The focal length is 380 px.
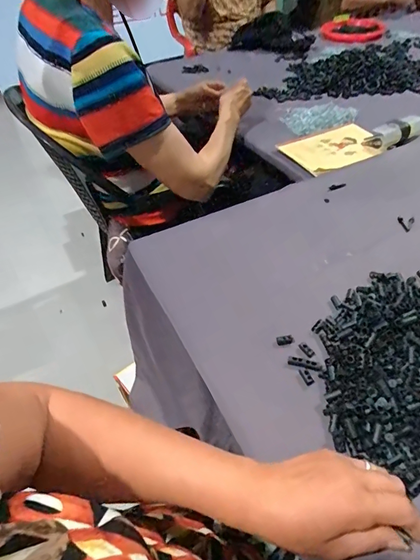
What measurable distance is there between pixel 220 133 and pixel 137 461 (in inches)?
26.12

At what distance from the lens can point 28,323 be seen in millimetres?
1233

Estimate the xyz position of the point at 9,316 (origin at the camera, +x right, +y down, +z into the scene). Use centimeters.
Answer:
(-65.6, 11.9, 124.1)

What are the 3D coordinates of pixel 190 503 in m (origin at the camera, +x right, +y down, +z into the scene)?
(-0.016, 0.182, 0.305)

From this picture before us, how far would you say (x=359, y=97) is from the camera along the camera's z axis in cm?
103.8

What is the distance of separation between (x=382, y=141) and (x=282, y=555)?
0.759 metres

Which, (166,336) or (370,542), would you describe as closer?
(370,542)

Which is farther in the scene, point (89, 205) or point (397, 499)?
point (89, 205)

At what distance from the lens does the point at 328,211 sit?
0.629 m

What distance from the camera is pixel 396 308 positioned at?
43.9 centimetres

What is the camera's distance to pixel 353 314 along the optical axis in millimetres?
452

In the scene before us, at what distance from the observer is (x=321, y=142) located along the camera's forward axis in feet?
2.721

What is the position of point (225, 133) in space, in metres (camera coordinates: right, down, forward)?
(0.033, -0.306, 0.791)

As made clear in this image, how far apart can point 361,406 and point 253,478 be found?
0.131m

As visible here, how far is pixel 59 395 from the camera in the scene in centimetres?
34.1

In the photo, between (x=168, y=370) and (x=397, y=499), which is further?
(x=168, y=370)

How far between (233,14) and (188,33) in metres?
0.220

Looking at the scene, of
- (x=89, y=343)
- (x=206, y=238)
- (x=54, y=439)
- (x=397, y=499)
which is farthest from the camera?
(x=89, y=343)

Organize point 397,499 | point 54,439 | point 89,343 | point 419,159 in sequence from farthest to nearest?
point 89,343, point 419,159, point 54,439, point 397,499

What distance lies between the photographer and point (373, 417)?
358 mm

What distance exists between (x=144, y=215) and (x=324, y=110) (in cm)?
53.8

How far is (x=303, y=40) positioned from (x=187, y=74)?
0.515 m

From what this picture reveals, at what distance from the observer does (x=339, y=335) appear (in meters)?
0.434
